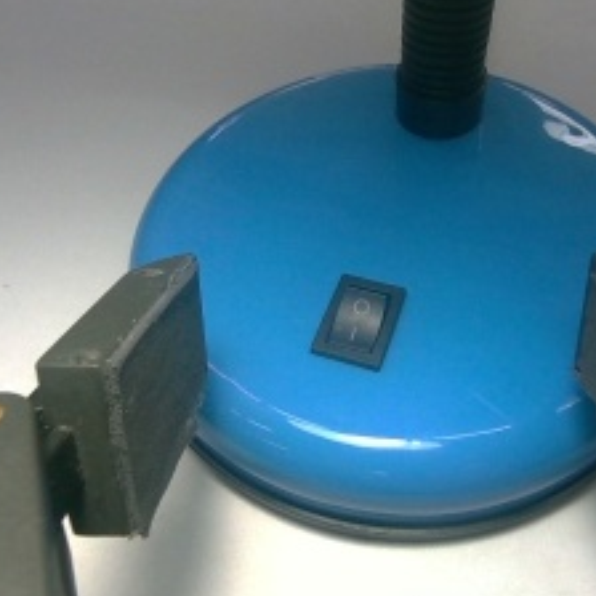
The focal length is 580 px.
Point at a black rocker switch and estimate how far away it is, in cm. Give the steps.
Location: (360, 317)
Opposite edges: (329, 311), (392, 332)
Apparent size = sqrt((392 - 329)^2 + (332 - 311)^2) = 66 px
Real size ≈ 1.4 cm
Distance from the camera = focal length * real size / apparent size = 580 * 1.4 / 66 = 12.3 cm
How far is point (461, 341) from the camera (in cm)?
12.3
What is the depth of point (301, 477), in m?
0.12
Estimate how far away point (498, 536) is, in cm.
12.2
